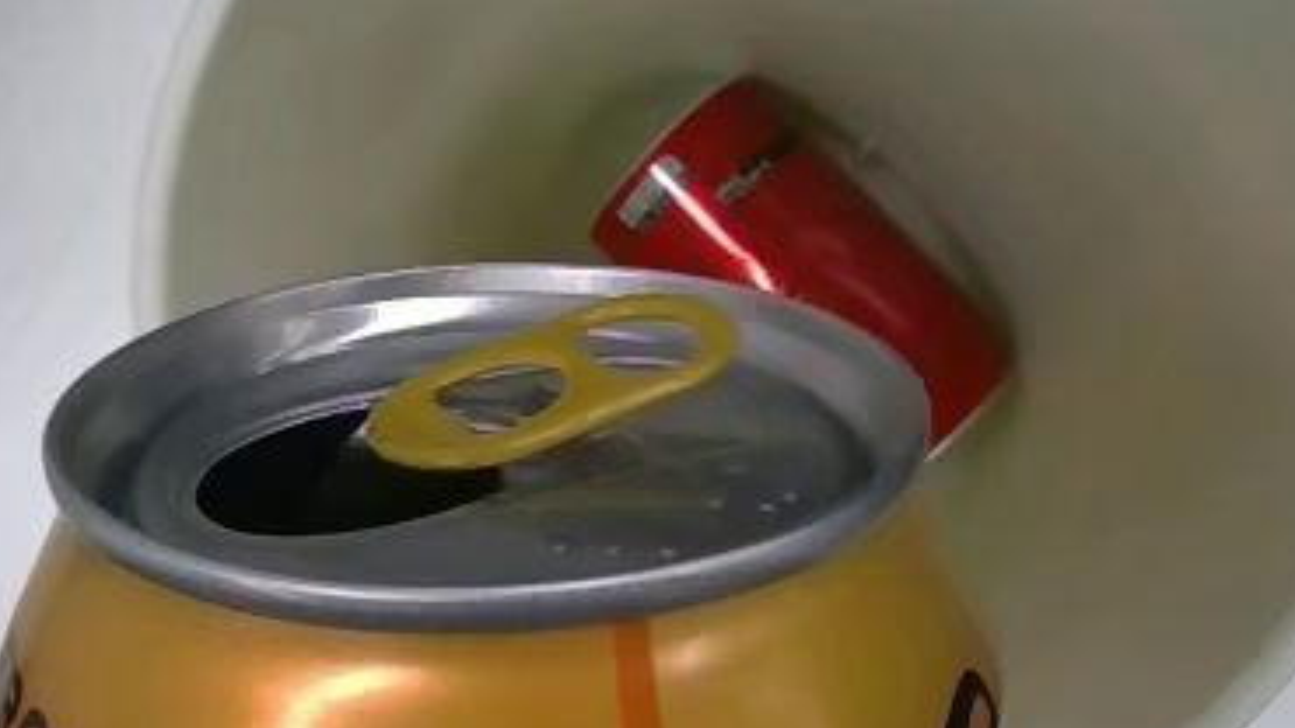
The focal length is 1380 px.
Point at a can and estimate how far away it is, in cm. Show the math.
Pixel: (733, 180)
Opposite edges: (649, 148), (1005, 357)
Span in the image = √((1005 - 649)² + (357 - 148)²) = 413 px
True span ≈ 11.8 cm
Distance = focal length · true span / span in the image = 1380 · 11.8 / 413 = 39.4 cm
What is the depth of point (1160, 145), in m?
0.279
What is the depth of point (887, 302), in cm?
38.1
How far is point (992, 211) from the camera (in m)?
0.377
